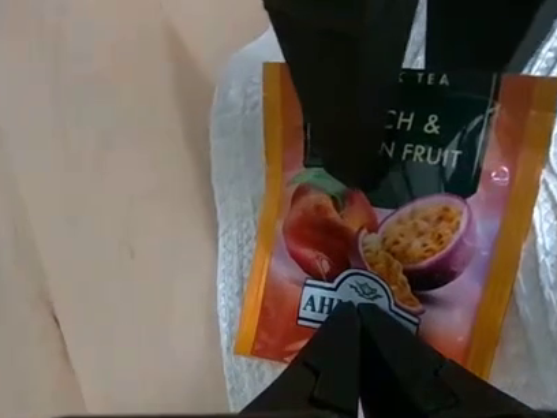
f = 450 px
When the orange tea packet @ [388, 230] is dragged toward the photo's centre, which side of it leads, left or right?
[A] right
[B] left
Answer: B
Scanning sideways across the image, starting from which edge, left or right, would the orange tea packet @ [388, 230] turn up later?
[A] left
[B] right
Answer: A
